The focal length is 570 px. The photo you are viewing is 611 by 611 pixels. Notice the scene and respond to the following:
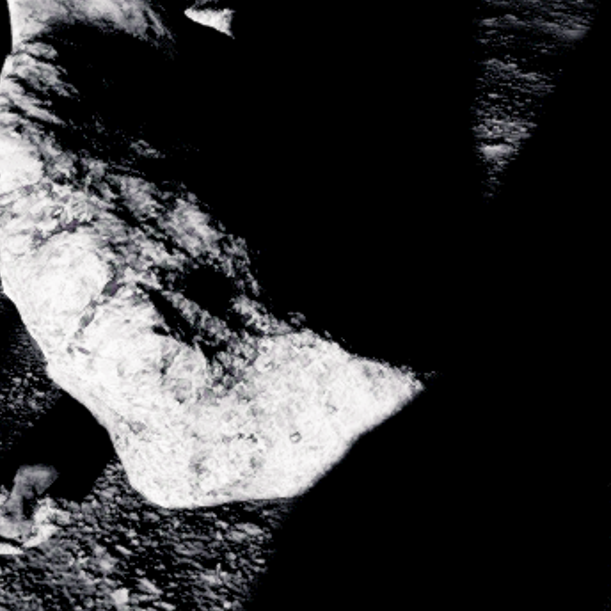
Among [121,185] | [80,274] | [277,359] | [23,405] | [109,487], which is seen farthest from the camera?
[23,405]

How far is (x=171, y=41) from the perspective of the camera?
322cm

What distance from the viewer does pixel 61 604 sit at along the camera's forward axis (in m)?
2.78

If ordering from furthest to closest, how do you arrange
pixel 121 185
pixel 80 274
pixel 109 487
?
pixel 109 487, pixel 121 185, pixel 80 274

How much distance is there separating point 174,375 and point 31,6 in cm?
199

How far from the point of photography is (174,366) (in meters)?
2.62

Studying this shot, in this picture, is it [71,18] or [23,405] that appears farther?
[23,405]

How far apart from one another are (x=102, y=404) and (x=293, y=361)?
1.17 meters

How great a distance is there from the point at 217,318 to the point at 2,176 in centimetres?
109

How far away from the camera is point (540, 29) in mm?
6196

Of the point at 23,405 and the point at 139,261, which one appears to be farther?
the point at 23,405

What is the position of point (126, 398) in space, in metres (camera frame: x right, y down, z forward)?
(-0.81, 0.43, 2.66)

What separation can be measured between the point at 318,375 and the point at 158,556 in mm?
1204

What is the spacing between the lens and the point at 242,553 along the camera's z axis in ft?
9.48

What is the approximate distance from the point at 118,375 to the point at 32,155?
3.32 feet

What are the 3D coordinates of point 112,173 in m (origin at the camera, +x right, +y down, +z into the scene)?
(-0.87, -0.60, 2.65)

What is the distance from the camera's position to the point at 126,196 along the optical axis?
2619mm

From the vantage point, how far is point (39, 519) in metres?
2.98

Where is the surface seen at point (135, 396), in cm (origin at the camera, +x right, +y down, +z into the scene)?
(-76, 42, 263)

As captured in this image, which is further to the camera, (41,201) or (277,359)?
(277,359)

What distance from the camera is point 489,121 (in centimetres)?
495

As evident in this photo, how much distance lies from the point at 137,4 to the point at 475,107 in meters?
3.17

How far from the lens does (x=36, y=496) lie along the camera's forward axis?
3081 millimetres
